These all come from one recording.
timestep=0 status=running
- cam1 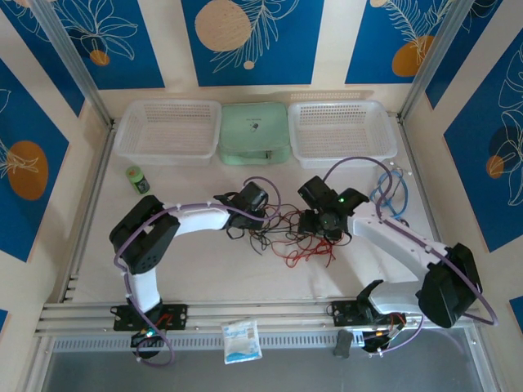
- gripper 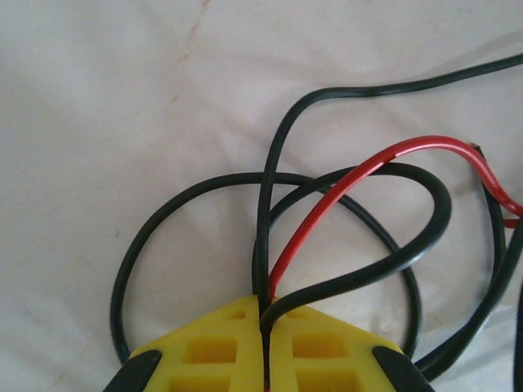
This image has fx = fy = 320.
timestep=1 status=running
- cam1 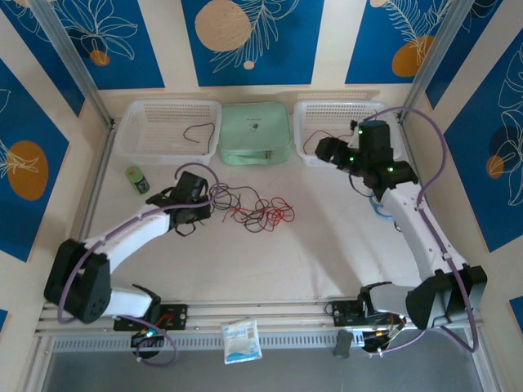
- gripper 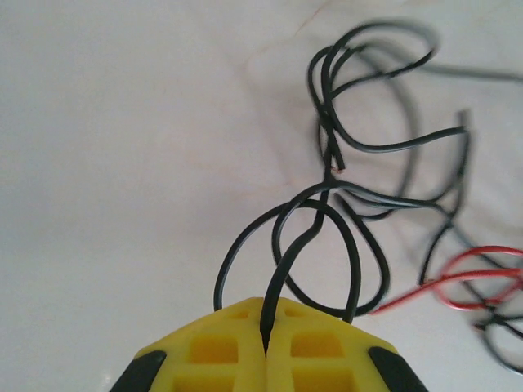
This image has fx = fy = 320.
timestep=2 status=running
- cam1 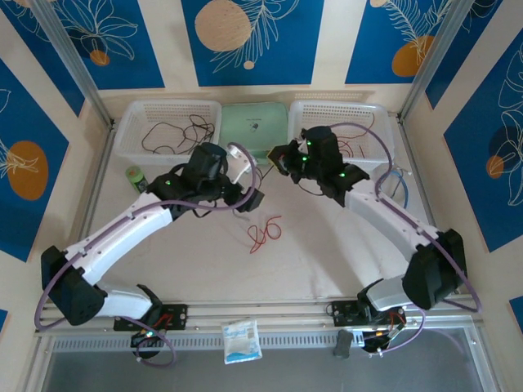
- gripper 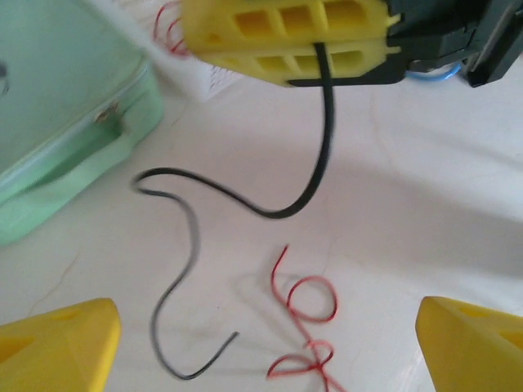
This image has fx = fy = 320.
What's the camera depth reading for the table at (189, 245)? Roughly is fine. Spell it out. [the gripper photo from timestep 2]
Thirty-four centimetres
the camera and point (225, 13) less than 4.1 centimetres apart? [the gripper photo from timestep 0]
No
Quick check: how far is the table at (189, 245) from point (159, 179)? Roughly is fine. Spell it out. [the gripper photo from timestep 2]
Nine centimetres
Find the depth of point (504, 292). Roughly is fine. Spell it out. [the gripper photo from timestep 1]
Eighteen centimetres
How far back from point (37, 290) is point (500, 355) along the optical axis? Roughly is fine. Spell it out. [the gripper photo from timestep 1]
Three centimetres
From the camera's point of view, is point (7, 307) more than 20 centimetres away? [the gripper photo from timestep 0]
No
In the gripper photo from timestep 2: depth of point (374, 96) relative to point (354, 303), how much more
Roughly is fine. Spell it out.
Twelve centimetres
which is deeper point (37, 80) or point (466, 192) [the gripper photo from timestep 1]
Point (466, 192)
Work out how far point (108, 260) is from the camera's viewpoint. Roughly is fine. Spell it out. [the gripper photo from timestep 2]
Thirty-three centimetres
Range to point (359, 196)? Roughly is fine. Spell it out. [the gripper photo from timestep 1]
Seventeen centimetres
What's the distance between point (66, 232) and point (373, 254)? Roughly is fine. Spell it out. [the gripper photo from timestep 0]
Nine centimetres
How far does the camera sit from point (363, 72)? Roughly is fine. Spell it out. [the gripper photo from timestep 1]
Seventeen centimetres
